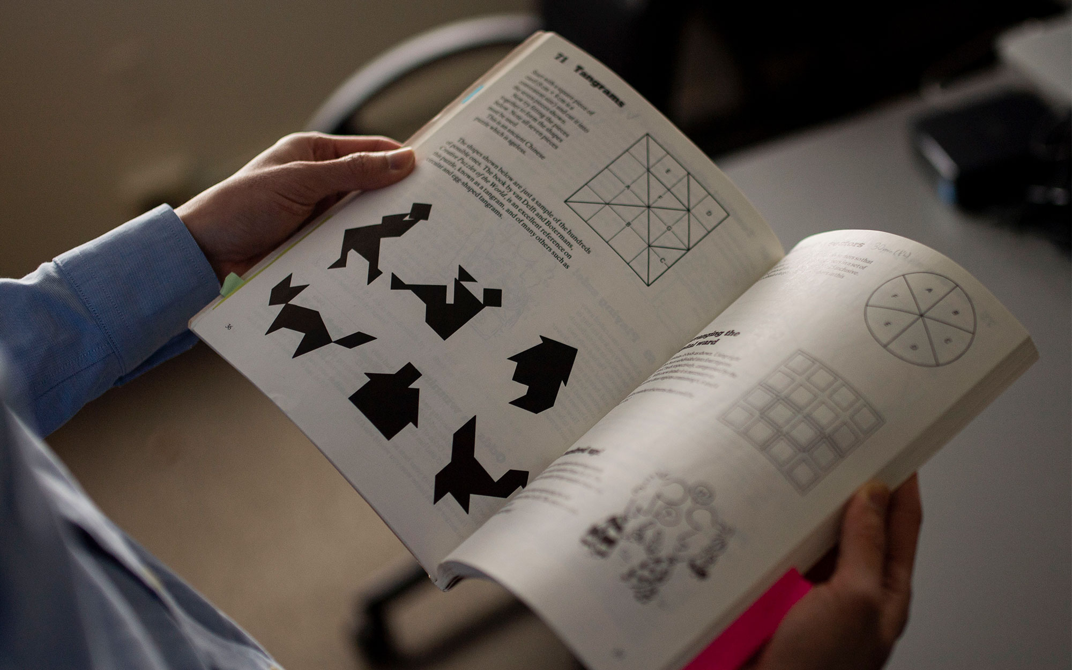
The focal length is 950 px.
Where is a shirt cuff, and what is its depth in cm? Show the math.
Pixel: (141, 282)
Endpoints: (107, 340), (178, 217)
Span in pixels = √((178 − 107)² + (340 − 217)²) = 142 px
Physical span ≈ 6.9 cm
Depth = focal length × physical span / span in pixels = 950 × 6.9 / 142 = 46.2 cm
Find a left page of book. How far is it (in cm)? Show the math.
Pixel: (495, 295)
Endpoints: (306, 432), (692, 144)
Span in pixels = √((692 − 306)² + (432 − 144)²) = 482 px
Physical span ≈ 21.4 cm
Depth = focal length × physical span / span in pixels = 950 × 21.4 / 482 = 42.2 cm
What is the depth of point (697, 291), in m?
0.434
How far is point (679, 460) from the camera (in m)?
0.362
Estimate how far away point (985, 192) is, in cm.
60.0
